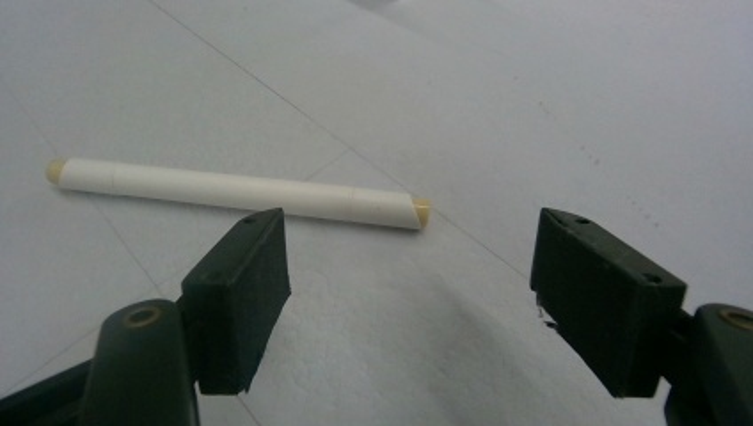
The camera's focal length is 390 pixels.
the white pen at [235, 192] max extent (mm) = 147
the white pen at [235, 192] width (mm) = 12
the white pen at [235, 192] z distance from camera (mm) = 146
